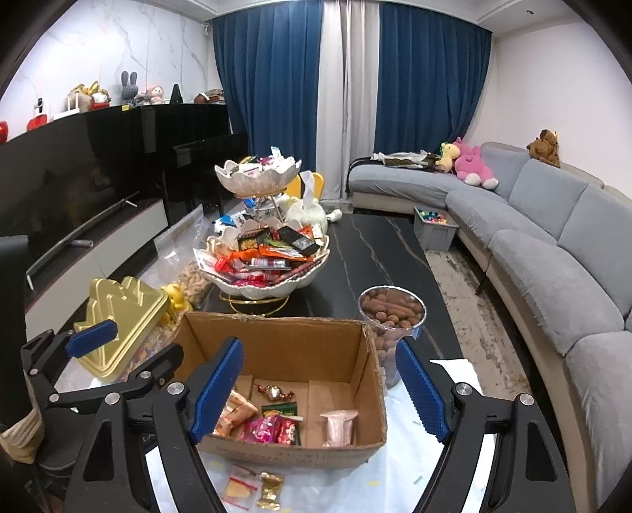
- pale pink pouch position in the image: (338, 422)
